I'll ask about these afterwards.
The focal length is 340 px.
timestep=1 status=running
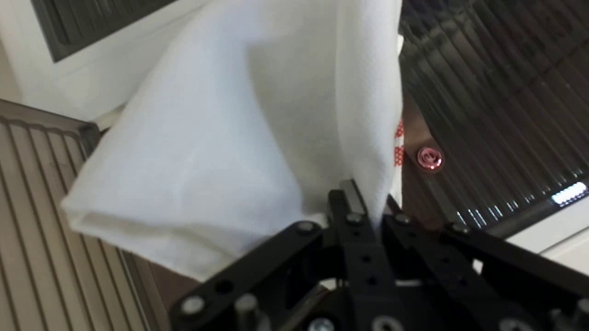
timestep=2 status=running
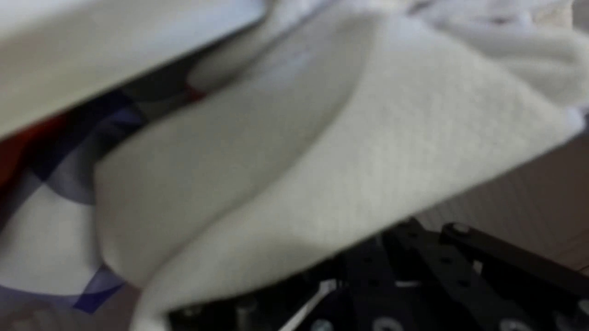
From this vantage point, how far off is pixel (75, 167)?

Roughly 4.5 in

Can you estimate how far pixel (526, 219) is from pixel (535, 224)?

Roughly 0.3 in

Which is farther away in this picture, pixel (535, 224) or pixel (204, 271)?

Pixel (535, 224)

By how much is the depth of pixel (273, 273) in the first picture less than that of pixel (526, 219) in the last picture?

9.0 in

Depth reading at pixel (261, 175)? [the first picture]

Roughly 6.7 in

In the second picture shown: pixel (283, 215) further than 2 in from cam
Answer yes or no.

Yes

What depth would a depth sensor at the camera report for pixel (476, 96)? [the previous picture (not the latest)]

Roughly 19.0 in

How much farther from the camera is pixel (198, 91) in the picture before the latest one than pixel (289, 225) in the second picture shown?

3.1 in

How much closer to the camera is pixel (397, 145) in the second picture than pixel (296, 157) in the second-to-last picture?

3.7 in

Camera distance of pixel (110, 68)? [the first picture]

Roughly 20.7 in

